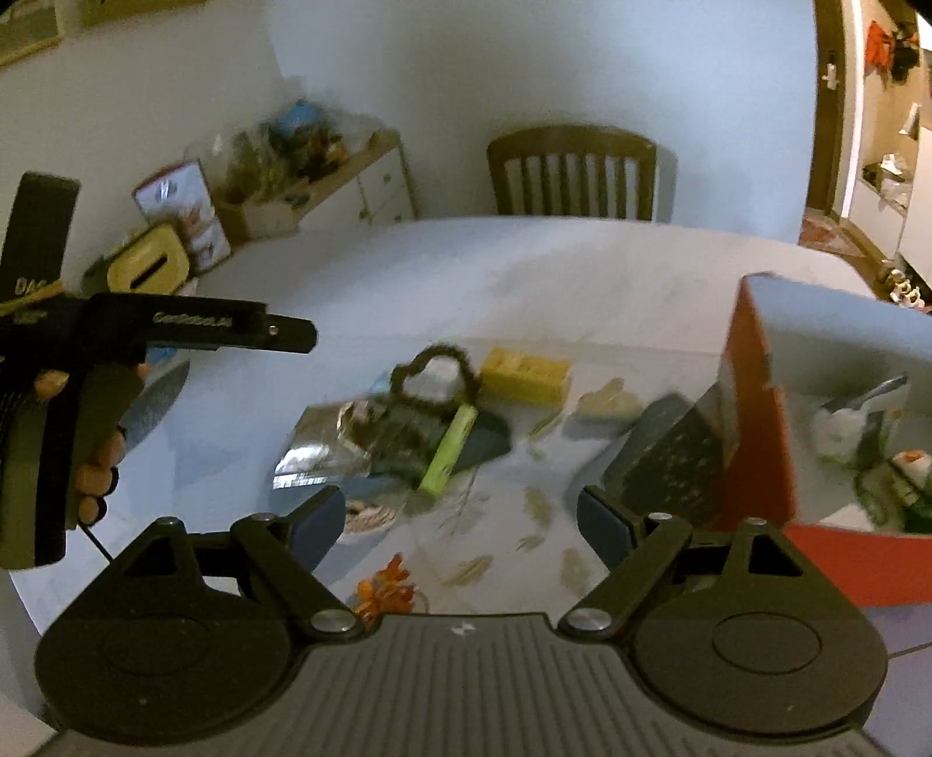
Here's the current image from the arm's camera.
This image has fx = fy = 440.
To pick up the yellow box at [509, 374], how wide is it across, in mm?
38mm
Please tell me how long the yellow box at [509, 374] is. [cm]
7.3cm
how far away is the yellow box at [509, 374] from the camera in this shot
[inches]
13.7in
